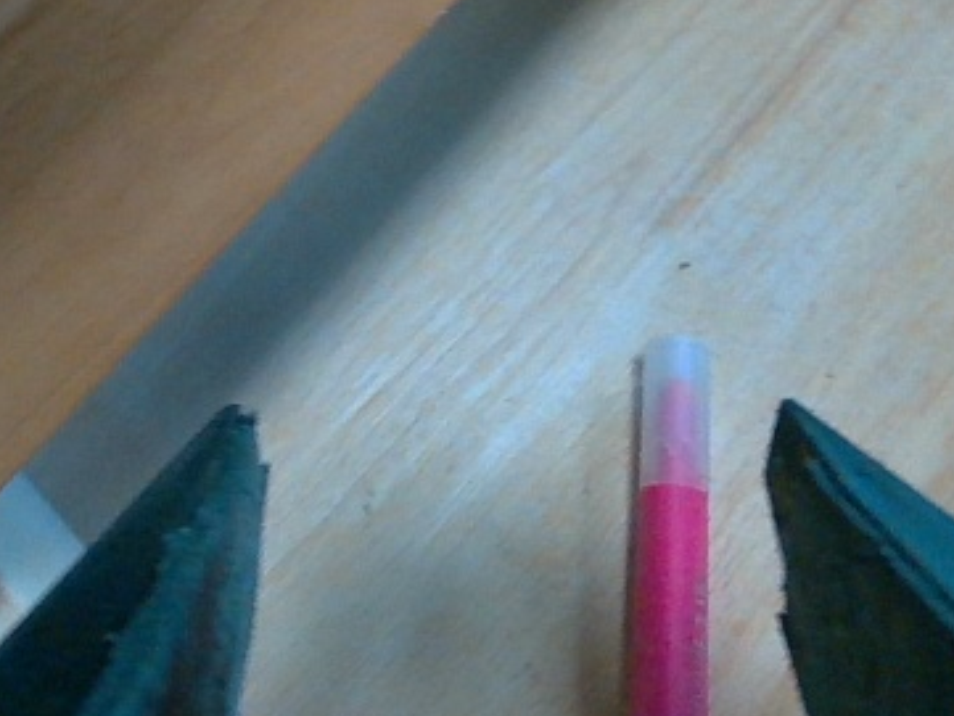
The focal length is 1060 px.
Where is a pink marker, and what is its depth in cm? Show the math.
Pixel: (672, 653)
Opposite edges: (627, 599), (706, 599)
Span in the image = 706 - 627 = 79 px
Real span: about 1.7 cm
Depth = focal length * real span / span in the image = 1060 * 1.7 / 79 = 22.8 cm
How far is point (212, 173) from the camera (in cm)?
16.4
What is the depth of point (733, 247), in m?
0.280
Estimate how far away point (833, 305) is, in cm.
26.3
